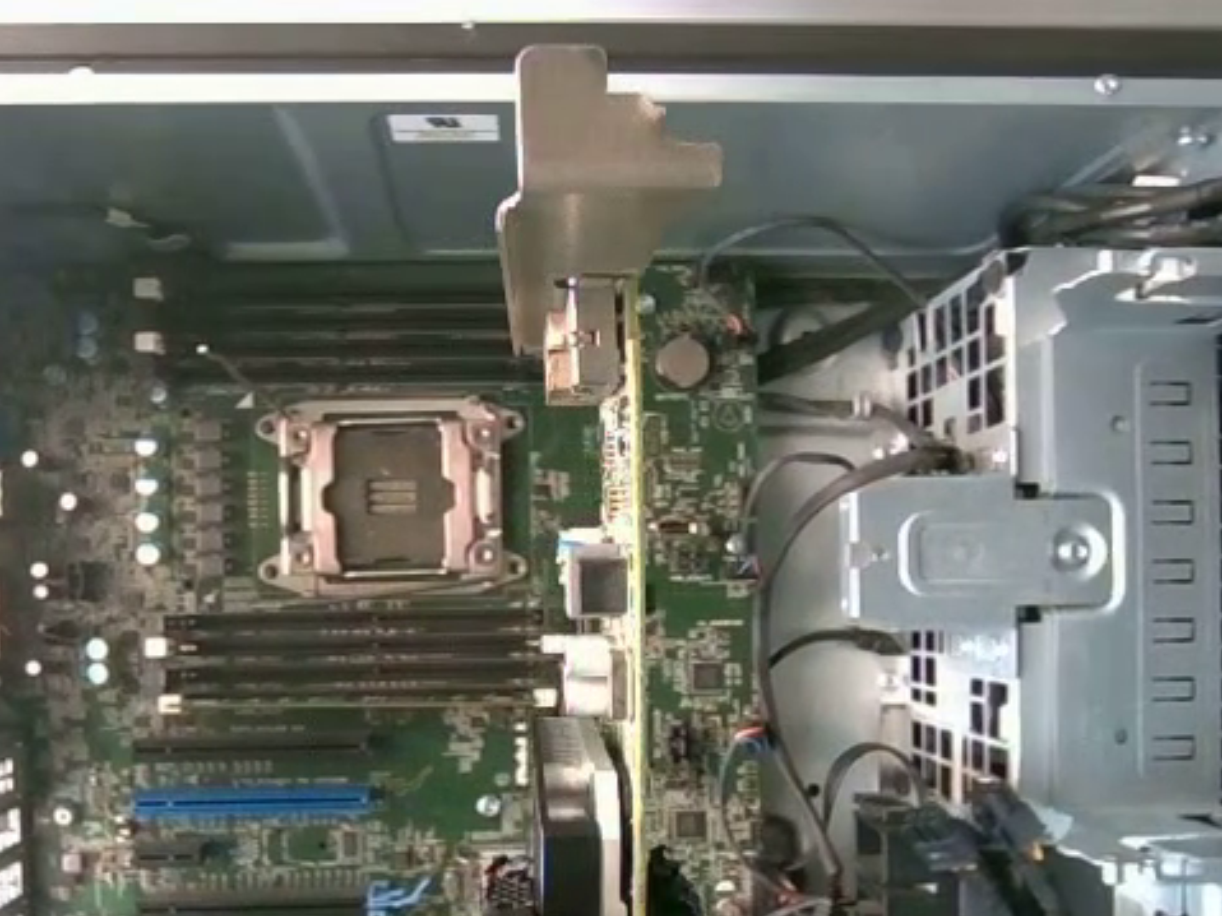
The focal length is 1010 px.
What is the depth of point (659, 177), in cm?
12.8
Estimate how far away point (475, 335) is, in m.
0.387
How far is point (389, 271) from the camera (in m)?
0.387
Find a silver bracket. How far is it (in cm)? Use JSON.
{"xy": [947, 554], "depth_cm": 31.6}
